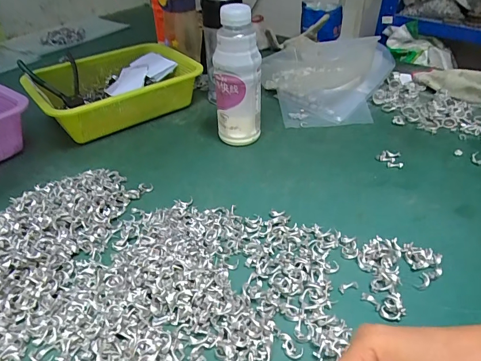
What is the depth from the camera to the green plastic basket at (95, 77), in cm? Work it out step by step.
Edges: (39, 109), (203, 68)
Physical size parallel to the image plane ≈ 29.3 cm
Size in the image = √((203 - 39)² + (109 - 68)²) = 169 px
Focal length ≈ 370 px
Distance from the camera = focal length × physical size / size in the image = 370 × 29.3 / 169 = 64.1 cm
